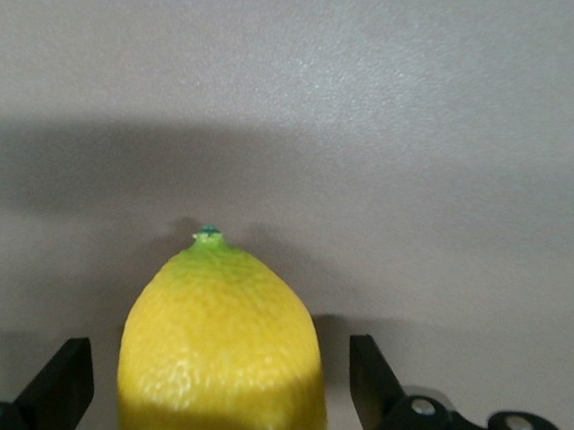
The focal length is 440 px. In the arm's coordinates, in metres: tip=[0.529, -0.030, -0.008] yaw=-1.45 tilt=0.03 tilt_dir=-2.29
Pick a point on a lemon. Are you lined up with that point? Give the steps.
Lemon: pixel (222, 351)
Spot straight below the gripper: (221, 342)
Error right in the picture ≈ 0.003 m
Error up in the picture ≈ 0.026 m, ignoring height (the point only appears below the landing spot because of the viewpoint)
Picture right, in the arm's axes = (cos(yaw), sin(yaw)) = (cos(-1.45), sin(-1.45)) = (0.121, -0.993)
Picture up, in the arm's axes = (-sin(yaw), cos(yaw)) = (0.993, 0.121)
Move = error right × picture right + error up × picture up = 0.003 × (0.121, -0.993) + 0.026 × (0.993, 0.121) = (0.026, 0.000) m
Target = tip + move = (0.529, -0.030) + (0.026, 0.000) = (0.555, -0.030) m
Length of the move = √(0.026² + 0.000²) = 0.026 m
Lined up (within 0.02 m)? 0.026 ≥ 0.02, so no
